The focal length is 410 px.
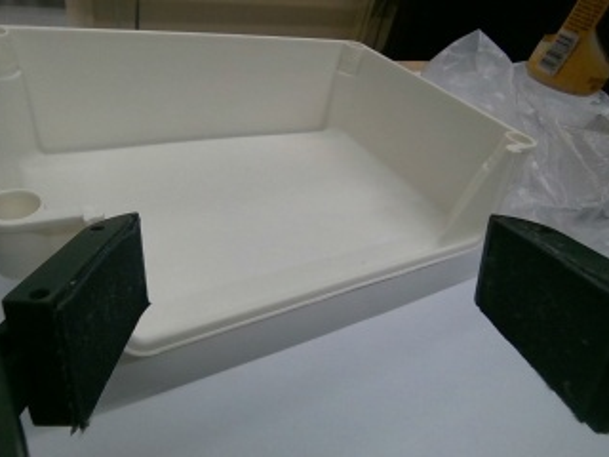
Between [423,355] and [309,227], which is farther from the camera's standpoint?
[309,227]

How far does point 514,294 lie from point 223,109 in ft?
0.952

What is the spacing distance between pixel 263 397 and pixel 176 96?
23.1cm

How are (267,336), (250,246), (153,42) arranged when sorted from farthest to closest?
(153,42) > (250,246) > (267,336)

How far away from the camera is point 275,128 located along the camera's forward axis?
374 millimetres

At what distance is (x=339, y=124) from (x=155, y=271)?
248mm

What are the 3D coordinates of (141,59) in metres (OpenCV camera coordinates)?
(-0.115, -0.119, 0.282)

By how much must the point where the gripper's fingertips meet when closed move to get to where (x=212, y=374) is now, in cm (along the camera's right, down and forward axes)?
(-4.2, 5.9, 7.2)

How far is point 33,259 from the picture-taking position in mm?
126

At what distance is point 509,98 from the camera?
0.350 m

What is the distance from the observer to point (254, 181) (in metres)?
0.310

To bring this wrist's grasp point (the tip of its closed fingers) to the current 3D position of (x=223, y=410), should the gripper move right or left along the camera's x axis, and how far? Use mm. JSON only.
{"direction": "left", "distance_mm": 35}

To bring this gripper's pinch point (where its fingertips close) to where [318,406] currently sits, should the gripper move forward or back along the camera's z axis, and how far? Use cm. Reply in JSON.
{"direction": "forward", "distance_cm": 7.2}

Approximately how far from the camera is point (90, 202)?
0.813 ft

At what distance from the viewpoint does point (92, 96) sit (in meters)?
0.276

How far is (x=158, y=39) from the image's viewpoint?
0.282 m

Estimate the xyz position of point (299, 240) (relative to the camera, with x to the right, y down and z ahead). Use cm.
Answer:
(-0.4, 0.8, 26.9)

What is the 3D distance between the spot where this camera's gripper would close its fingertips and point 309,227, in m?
0.168

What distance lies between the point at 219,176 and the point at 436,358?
190mm

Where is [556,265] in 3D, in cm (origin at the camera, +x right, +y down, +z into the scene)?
(4.8, 0.7, 8.2)

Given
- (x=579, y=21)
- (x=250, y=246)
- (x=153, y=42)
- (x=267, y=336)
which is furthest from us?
(x=579, y=21)

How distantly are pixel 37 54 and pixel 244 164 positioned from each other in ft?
0.513

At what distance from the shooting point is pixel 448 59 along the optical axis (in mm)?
374

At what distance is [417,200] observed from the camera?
1.105 feet

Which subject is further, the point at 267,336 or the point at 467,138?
the point at 467,138

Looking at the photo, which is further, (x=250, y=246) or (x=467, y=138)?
(x=467, y=138)

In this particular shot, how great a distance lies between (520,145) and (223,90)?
21.6 centimetres
